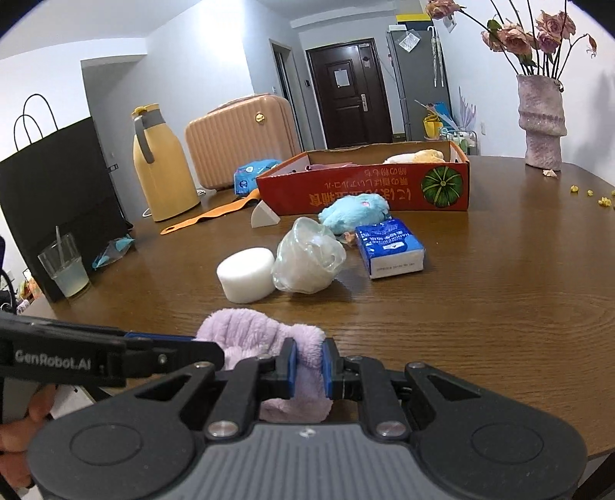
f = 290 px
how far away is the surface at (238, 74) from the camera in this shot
237.1 centimeters
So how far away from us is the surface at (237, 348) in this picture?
15.9 centimeters
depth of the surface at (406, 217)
36.5 centimeters
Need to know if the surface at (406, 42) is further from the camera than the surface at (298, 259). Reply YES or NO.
YES
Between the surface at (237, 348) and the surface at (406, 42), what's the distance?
334.9 centimeters
